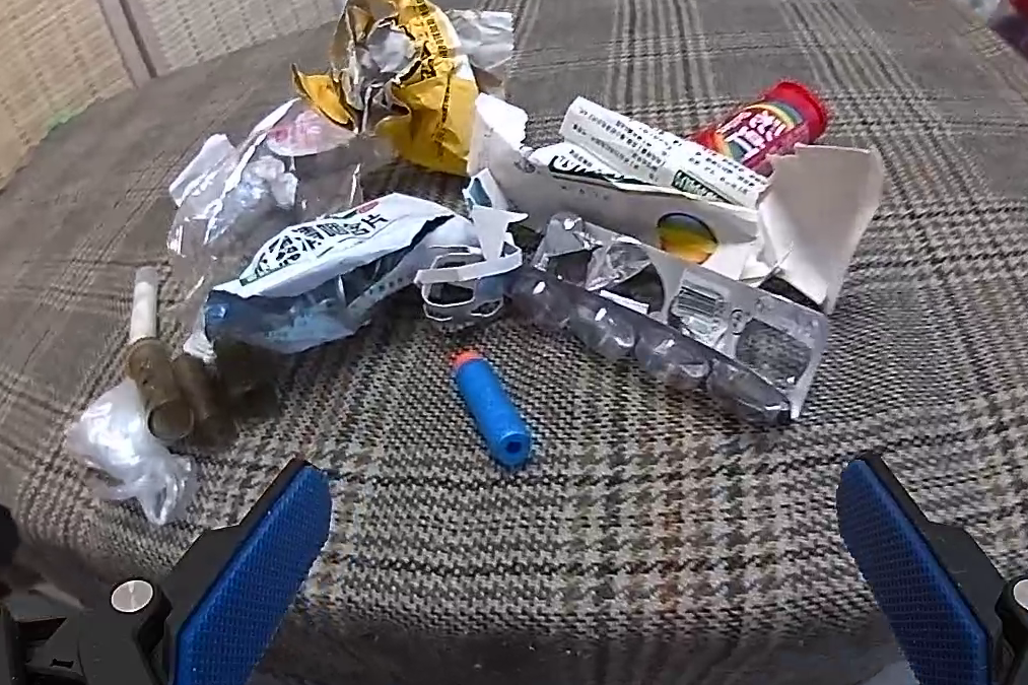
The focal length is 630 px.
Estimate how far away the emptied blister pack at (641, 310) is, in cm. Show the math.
Real span: about 9.4 cm
Edge pixels: (528, 265), (812, 378)
Apparent span = sqrt((812 - 528)^2 + (378 - 265)^2) = 306 px
Distance from the camera = focal length * real span / apparent span = 630 * 9.4 / 306 = 19.4 cm
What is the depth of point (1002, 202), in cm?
22.7
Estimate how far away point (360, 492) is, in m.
0.175
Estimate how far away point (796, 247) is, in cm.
19.6
